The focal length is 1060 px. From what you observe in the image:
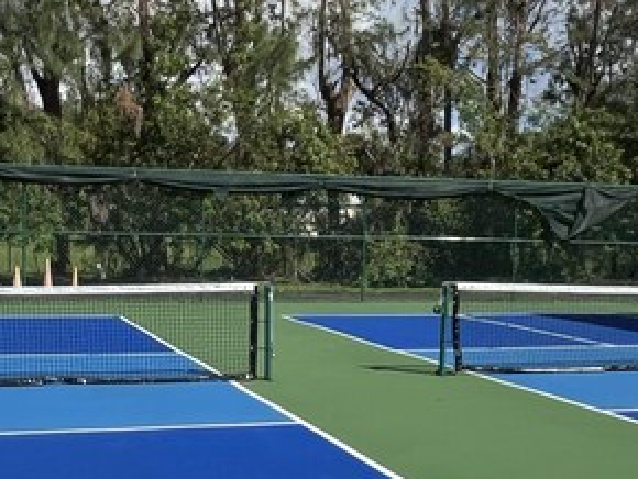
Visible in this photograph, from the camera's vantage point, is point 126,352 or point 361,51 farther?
point 361,51

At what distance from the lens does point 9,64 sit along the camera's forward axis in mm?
24676

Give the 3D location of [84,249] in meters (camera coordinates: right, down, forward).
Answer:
(-4.56, 0.20, 20.50)

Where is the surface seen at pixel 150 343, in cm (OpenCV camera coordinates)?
(-237, 147, 1482)

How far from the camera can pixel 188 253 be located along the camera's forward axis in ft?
68.6

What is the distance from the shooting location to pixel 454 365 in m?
12.5

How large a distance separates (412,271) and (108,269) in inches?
252

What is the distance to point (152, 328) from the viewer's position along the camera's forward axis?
1685 centimetres

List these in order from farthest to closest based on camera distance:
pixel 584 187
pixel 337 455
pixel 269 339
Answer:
1. pixel 584 187
2. pixel 269 339
3. pixel 337 455

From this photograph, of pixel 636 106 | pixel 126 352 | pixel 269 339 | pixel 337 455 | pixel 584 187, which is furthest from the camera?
pixel 636 106

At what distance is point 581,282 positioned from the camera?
23293mm

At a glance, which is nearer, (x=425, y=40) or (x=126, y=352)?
(x=126, y=352)

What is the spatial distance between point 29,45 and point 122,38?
237cm

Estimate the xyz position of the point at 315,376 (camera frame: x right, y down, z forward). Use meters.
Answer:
(-0.04, 1.56, 11.95)

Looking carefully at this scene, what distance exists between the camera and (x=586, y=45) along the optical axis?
3420cm

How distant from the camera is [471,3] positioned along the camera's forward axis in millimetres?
32767

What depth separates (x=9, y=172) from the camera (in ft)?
65.5

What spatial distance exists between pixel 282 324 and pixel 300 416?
822cm

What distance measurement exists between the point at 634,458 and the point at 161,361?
6.46 meters

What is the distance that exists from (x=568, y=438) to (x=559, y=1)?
27.2m

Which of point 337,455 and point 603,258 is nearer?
point 337,455

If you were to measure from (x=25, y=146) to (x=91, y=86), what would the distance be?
3.08 meters

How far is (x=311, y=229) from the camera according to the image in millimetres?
22119
